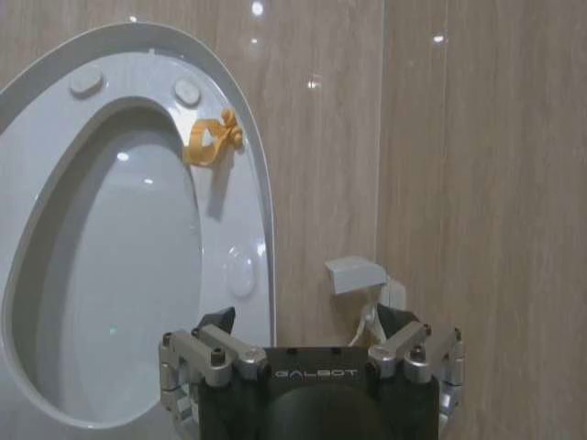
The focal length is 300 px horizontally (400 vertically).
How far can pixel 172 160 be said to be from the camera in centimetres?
43.4

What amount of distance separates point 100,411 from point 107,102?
296 mm

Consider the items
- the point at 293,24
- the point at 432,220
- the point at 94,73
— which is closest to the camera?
the point at 94,73

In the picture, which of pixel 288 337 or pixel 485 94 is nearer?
pixel 485 94

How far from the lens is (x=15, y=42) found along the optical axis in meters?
0.580

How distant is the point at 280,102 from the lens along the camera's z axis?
0.657 meters

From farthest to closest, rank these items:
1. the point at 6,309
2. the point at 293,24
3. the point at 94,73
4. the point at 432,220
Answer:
the point at 293,24
the point at 432,220
the point at 94,73
the point at 6,309

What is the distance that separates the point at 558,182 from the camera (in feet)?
1.058

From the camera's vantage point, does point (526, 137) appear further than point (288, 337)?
No

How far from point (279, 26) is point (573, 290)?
2.063 ft

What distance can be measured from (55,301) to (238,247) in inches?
9.15

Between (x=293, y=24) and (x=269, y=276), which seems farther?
(x=293, y=24)

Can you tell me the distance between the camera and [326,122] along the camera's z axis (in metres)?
0.670

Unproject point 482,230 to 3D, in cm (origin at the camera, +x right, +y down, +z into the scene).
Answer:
(27.5, 0.3, 42.9)

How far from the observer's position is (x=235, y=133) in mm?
388

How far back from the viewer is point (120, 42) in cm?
43.6

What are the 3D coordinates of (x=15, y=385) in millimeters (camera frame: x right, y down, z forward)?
(-285, 120, 300)

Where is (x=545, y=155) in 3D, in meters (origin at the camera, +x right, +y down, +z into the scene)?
(0.292, -0.064, 0.339)

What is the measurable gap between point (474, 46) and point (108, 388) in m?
0.640

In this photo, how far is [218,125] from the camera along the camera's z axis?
0.377m

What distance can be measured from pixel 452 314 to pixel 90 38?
643mm

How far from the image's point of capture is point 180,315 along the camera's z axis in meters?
0.401

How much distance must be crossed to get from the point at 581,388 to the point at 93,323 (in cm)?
55.3
